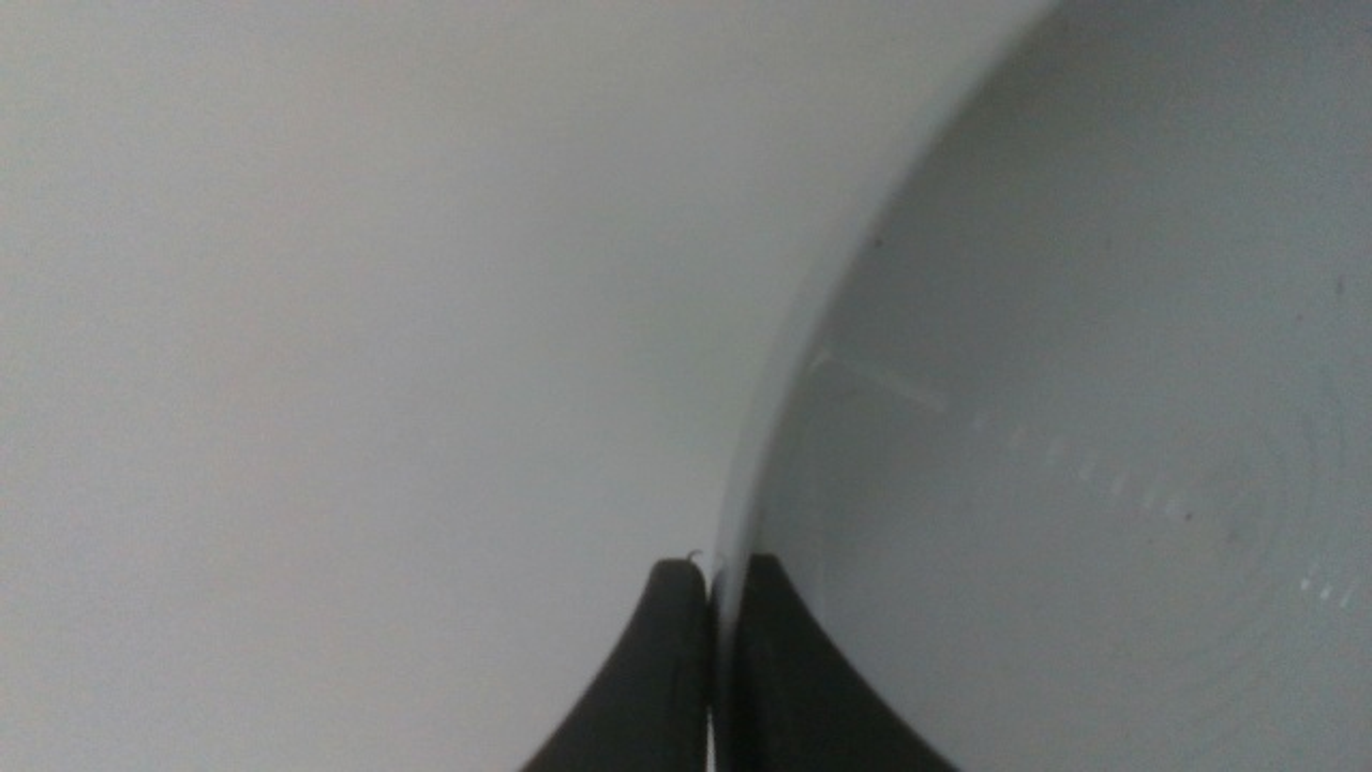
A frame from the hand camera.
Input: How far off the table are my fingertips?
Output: 9.0 centimetres
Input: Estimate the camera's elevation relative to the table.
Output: 20.2 centimetres
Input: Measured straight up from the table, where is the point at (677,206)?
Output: 0.0 centimetres
